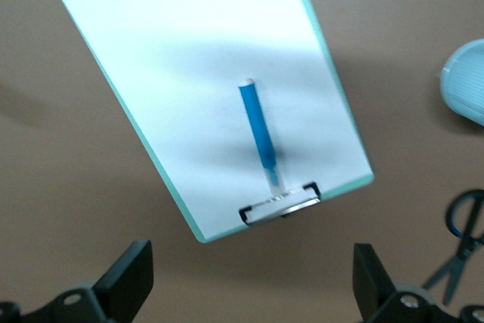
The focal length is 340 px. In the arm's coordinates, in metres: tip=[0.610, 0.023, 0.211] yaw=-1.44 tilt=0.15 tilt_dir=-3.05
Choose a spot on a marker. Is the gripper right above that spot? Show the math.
Marker: pixel (247, 89)
Spot straight below the gripper: (267, 131)
Gap right in the image ≈ -0.019 m
Gap up in the image ≈ 0.046 m
Image right, in the arm's axes = (cos(yaw), sin(yaw)) = (cos(-1.44), sin(-1.44)) = (0.130, -0.991)
Image up, in the arm's axes = (-sin(yaw), cos(yaw)) = (0.991, 0.130)
Move = gap right · image right + gap up · image up = -0.019 · (0.130, -0.991) + 0.046 · (0.991, 0.130) = (0.043, 0.025) m
Goal = tip + move = (0.610, 0.023) + (0.043, 0.025) = (0.653, 0.048) m
Length of the move = √(0.043² + 0.025²) = 0.050 m
Lined up (within 0.02 m)? 0.050 ≥ 0.02, so no
